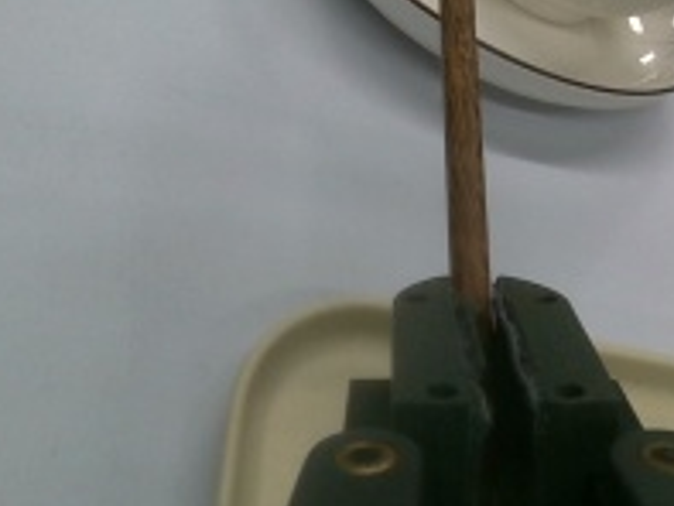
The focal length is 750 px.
Now find how far the surface at 230,264 is from the surface at 309,234. Tell me briefly. Answer: Roughly 2.5 cm in a straight line.
Between the surface at 224,80 and the surface at 473,449, which is at greater depth? Tell me briefly. Answer: That would be the surface at 224,80.
the depth at the surface at 172,138? Tell me briefly. Answer: 21.3 cm from the camera.
What depth does the camera see the surface at 309,234 at? Tell me briefly. Answer: 20.9 cm or so.
Give the depth of the surface at 230,264 relative to the camera. Tell me briefly. Answer: Estimated at 19.5 cm.
What depth would a depth sensor at the camera report for the surface at 378,234? Tell me briefly. Answer: Estimated at 21.6 cm.
